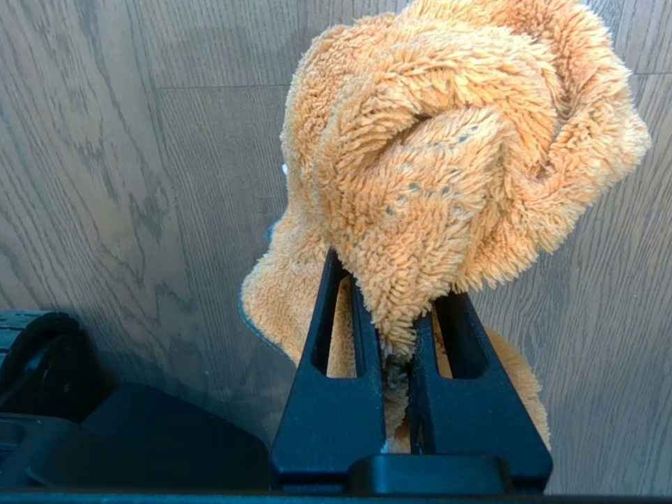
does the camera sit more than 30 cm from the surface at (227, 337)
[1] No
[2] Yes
[2]
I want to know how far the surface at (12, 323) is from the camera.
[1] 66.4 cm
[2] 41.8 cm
[2]
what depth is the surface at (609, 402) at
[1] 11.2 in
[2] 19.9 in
[2]
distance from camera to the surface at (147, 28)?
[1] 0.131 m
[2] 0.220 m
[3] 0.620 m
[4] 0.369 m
[4]
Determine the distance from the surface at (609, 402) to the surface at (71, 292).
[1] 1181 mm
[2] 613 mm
[2]
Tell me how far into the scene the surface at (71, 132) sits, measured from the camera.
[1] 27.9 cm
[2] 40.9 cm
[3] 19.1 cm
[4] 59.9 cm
[2]
